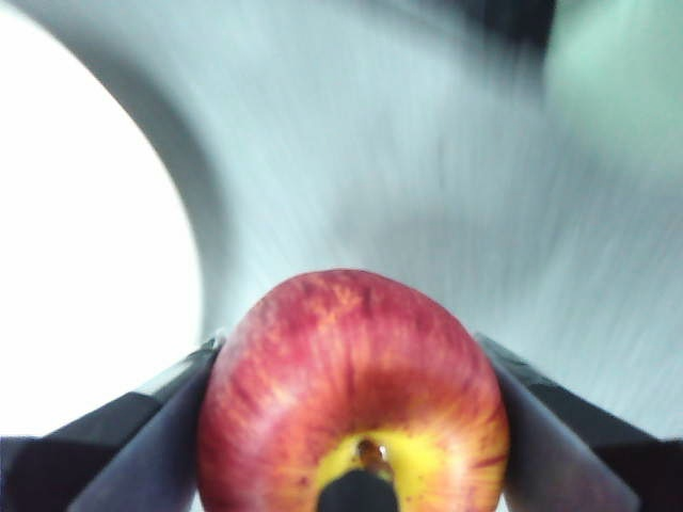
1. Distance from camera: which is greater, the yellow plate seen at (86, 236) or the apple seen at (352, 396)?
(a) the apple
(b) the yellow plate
b
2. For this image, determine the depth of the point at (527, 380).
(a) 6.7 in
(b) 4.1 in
b
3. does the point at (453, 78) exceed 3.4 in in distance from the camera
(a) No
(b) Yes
b
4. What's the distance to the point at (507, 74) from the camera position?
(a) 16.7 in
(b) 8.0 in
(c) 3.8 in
b
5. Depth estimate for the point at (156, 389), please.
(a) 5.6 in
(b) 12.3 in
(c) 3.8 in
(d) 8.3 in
c
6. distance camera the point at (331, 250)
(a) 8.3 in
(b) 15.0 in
a
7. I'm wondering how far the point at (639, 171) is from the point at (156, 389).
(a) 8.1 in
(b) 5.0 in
a
